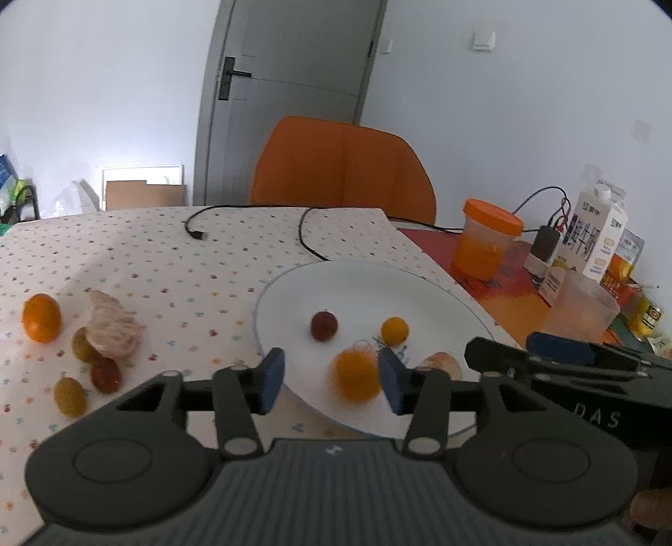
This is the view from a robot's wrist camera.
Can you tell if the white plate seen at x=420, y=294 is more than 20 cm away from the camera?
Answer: yes
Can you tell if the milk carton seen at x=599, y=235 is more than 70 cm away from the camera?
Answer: no
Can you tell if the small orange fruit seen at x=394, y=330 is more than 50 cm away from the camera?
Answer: no
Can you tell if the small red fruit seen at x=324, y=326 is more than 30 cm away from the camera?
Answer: no
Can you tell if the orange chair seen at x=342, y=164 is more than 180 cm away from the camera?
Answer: no
